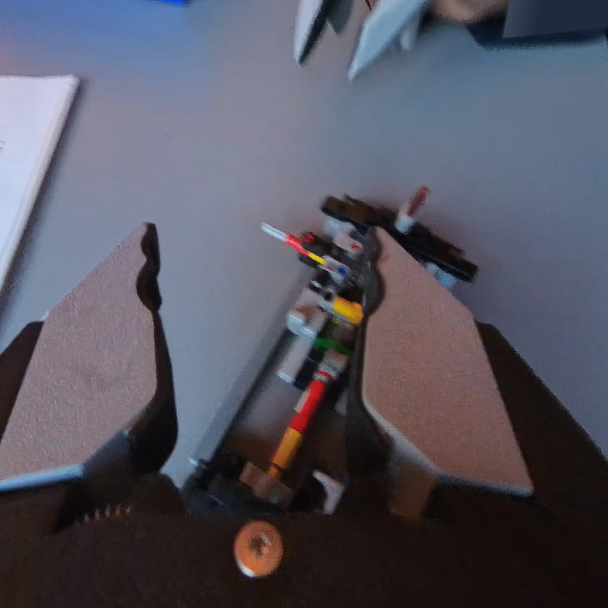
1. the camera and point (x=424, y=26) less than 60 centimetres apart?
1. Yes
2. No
1
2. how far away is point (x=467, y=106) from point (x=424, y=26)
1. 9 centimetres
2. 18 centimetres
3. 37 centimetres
1
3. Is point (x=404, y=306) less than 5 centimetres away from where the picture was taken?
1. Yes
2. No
2
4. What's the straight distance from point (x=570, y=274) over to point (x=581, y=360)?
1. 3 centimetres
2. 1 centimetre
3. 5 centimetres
3
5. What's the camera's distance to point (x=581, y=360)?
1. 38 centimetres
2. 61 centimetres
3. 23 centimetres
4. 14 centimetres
3
